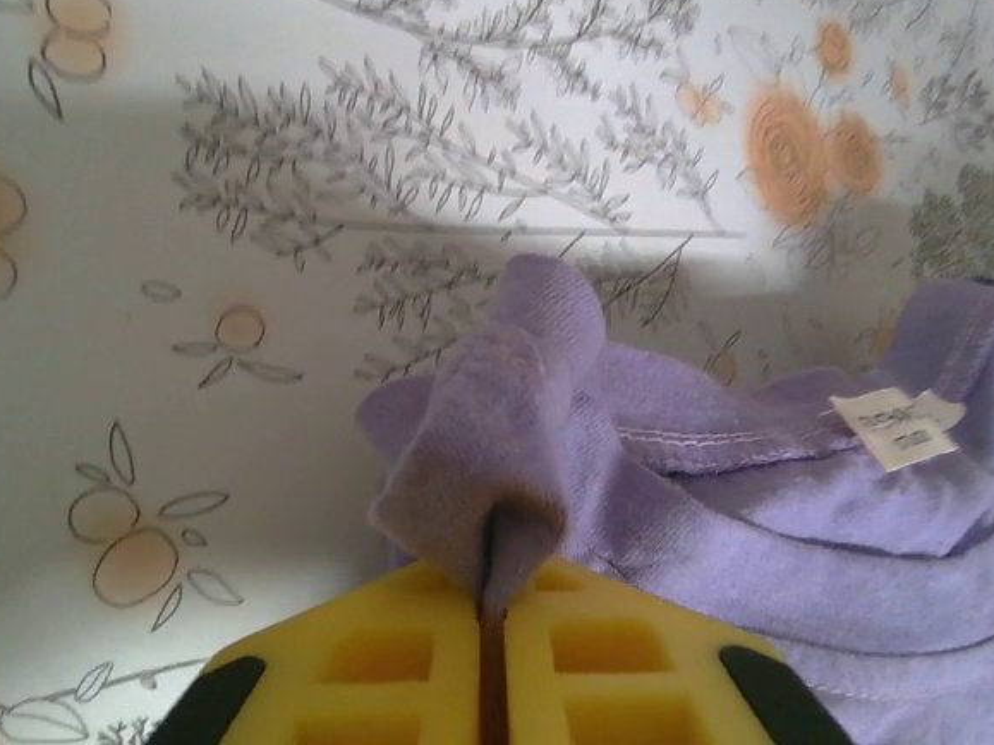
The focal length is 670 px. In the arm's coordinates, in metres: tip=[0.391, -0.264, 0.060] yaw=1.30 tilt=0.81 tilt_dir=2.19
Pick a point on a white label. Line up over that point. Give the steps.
White label: at (895, 430)
Spot straight below the gripper: (368, 539)
Error right in the image: about 0.106 m
Error up in the image: about 0.019 m
Image right, in the arm's axes = (cos(yaw), sin(yaw)) = (cos(1.30), sin(1.30)) = (0.267, 0.964)
Image up, in the arm's axes = (-sin(yaw), cos(yaw)) = (-0.964, 0.267)
Move = error right * image right + error up * image up = 0.106 * (0.267, 0.964) + 0.019 * (-0.964, 0.267) = (0.010, 0.107) m
Goal = tip + move = (0.391, -0.264) + (0.010, 0.107) = (0.401, -0.157) m
Length of the move = sqrt(0.010^2 + 0.107^2) = 0.107 m
Lined up to begin with (within 0.02 m)? 0.107 >= 0.02, so no
